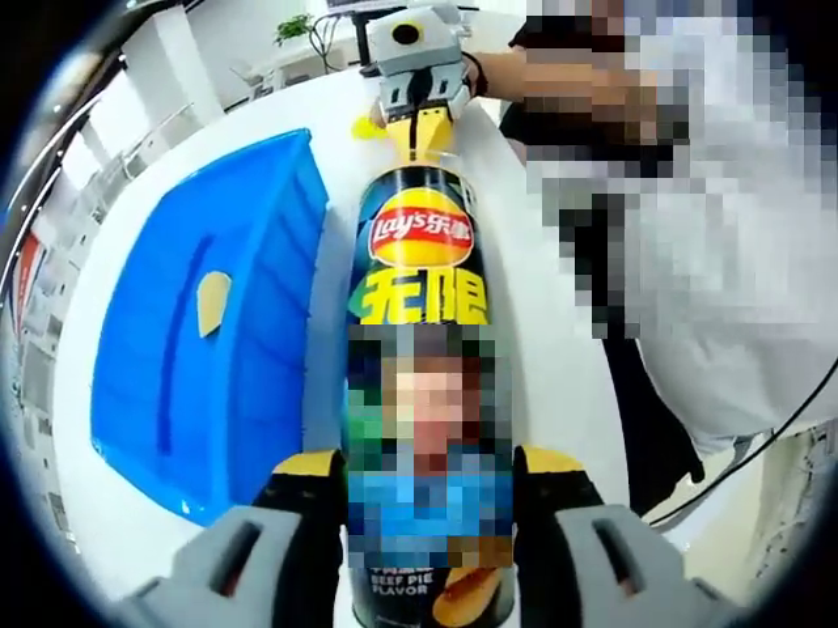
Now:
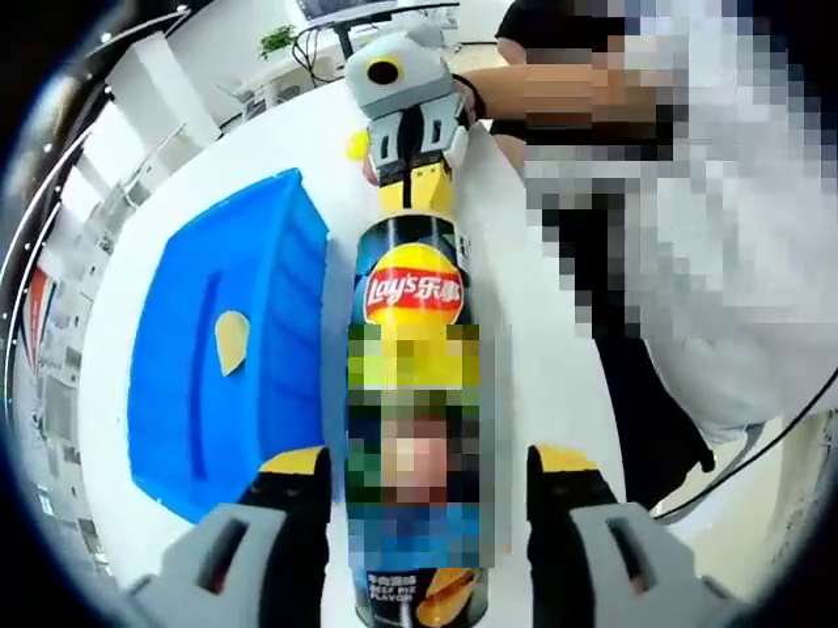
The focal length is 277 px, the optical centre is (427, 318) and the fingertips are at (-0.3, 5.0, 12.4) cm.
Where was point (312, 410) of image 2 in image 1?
[297, 381]
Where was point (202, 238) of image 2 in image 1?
[199, 197]
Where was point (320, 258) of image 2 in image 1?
[317, 224]
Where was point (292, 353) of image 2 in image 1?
[281, 312]
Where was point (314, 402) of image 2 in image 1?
[299, 373]
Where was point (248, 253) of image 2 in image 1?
[244, 212]
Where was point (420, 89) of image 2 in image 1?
[434, 53]
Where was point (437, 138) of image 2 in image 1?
[444, 91]
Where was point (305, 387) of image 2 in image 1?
[290, 353]
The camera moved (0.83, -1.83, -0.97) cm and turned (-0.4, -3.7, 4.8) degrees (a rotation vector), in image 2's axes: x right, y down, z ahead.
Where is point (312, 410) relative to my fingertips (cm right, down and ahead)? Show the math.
In image 1: (297, 381)
Lens distortion: too large to triangulate
Estimated depth ≈ 15.1 cm
Right of the camera ≈ -7.0 cm
Down from the camera ≈ 5.6 cm
From the fingertips = (right, down, depth) − fingertips = (-7.0, 5.6, 15.1) − (-0.3, 5.0, 12.4) = (-6.7, 0.6, 2.7) cm
Is that point where the fingertips would close? no
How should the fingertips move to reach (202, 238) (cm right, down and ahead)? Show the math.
In image 1: (199, 197)
Lens distortion: too large to triangulate
Estimated depth ≈ 18.3 cm
Right of the camera ≈ -20.8 cm
Down from the camera ≈ -7.4 cm
From the fingertips = (right, down, depth) − fingertips = (-20.8, -7.4, 18.3) − (-0.3, 5.0, 12.4) = (-20.5, -12.4, 5.9) cm
Is that point where the fingertips would close? no
